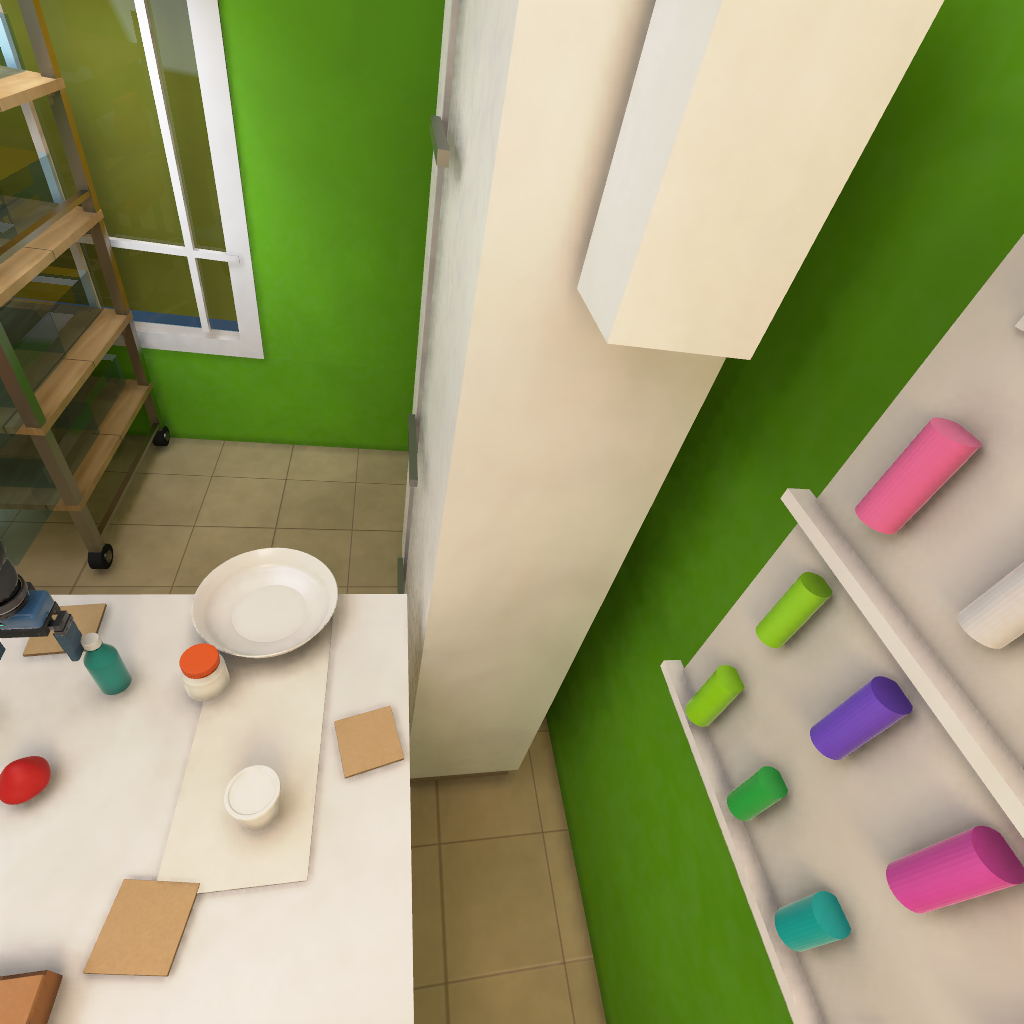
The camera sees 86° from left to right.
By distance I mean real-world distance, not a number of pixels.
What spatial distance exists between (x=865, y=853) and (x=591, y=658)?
95.5cm

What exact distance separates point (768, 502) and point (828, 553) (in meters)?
0.276

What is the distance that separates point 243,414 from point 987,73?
2.540m

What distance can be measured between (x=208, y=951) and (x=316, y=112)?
2122 mm

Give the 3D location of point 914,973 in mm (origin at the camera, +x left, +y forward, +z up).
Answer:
(-362, 491, -415)

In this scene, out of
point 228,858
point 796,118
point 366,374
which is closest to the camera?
point 796,118

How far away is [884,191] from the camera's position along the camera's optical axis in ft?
2.149

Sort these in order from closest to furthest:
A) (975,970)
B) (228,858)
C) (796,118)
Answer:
(796,118) → (975,970) → (228,858)

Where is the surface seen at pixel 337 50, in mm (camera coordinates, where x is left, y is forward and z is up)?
(524, 1638, 1385)

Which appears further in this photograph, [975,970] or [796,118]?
[975,970]

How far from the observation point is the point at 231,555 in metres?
2.082

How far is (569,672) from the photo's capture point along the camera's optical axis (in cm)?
164.9

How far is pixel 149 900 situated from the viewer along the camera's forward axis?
74.2 centimetres

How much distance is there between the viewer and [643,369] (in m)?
0.711

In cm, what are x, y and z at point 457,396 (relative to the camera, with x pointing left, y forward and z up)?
(7.3, 72.6, 15.4)

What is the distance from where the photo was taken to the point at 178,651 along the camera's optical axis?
100.6cm

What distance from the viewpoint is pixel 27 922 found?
710 millimetres

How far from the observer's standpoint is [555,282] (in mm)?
613

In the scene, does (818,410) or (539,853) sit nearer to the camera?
(818,410)

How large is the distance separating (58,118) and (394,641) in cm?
185.8

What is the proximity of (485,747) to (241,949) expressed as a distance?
823mm

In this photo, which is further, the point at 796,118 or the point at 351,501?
the point at 351,501

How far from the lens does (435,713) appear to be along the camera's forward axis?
131.2 cm
